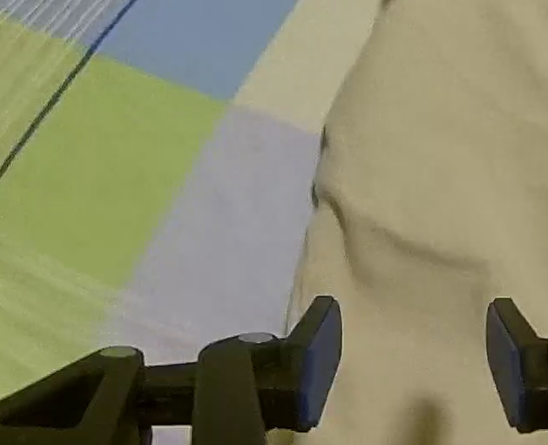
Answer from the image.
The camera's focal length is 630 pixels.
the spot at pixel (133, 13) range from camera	29.6 centimetres
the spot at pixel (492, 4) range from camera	30.9 centimetres
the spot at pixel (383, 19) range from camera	30.0 centimetres
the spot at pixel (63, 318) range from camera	23.1 centimetres
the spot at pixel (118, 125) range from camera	26.8 centimetres
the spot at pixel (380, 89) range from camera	28.2 centimetres
